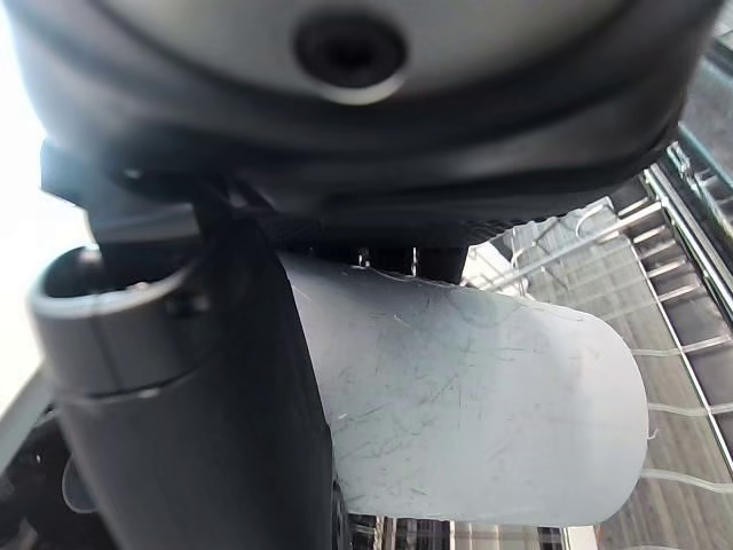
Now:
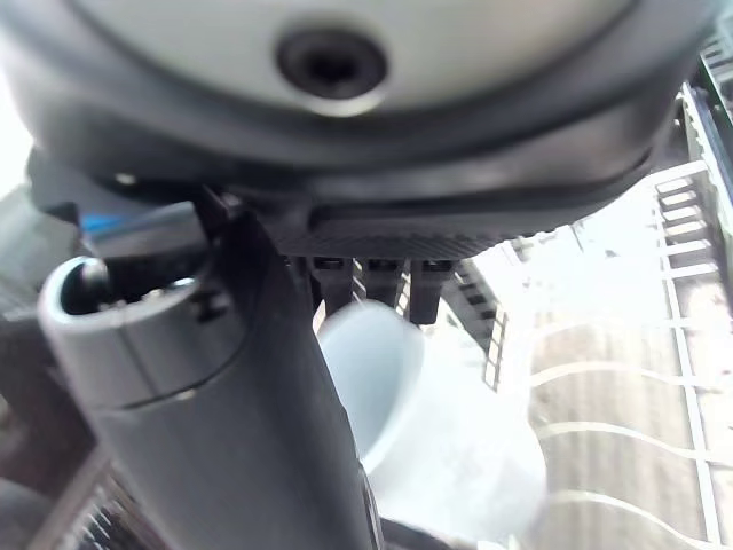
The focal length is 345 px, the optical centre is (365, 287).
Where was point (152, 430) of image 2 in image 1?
moved
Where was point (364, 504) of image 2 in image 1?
on the gripper
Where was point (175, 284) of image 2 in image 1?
moved
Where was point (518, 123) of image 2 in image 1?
moved
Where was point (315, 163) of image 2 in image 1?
moved
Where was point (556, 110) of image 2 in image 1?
moved
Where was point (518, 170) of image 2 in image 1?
moved
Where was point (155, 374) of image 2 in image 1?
moved
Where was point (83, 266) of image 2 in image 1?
on the gripper
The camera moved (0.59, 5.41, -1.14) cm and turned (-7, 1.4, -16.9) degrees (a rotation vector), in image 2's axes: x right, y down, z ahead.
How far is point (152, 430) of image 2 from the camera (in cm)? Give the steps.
Match in image 1: it moved, so can't triangulate
Depth by eye ≈ 5.1 cm
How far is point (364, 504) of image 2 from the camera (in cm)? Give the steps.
Match in image 1: it moves with the camera, so can't triangulate
Depth by eye ≈ 8.5 cm
